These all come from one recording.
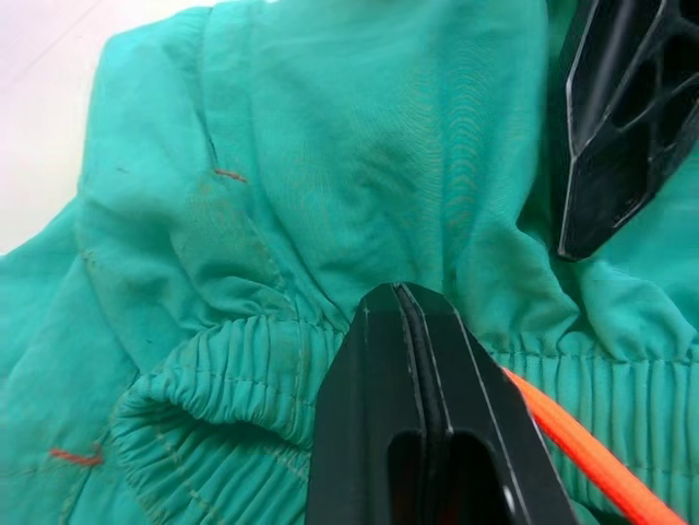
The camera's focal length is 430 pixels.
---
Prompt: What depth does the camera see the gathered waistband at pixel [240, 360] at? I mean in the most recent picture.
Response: 8.8 cm

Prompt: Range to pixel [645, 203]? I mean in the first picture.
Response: 8.3 cm

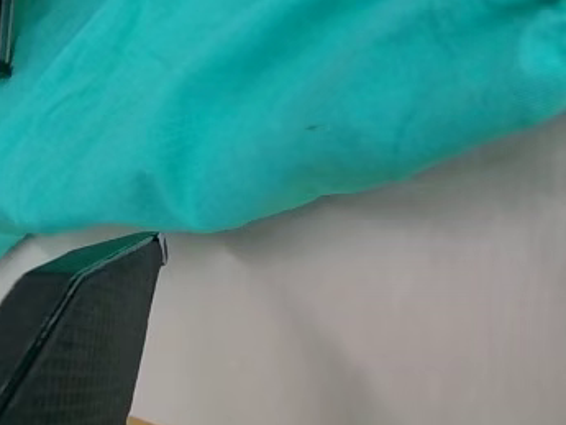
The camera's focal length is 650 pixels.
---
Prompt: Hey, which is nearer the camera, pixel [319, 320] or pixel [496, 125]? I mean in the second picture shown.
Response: Pixel [496, 125]

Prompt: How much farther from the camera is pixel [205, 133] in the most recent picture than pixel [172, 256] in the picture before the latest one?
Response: 4.8 cm

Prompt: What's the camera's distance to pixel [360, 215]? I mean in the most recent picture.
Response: 14.2 cm

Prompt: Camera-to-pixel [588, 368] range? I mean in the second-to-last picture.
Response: 8.6 cm

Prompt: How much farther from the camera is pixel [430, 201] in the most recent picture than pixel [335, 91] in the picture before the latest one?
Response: 2.8 cm

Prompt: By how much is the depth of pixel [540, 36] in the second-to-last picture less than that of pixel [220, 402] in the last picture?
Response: 7.7 cm

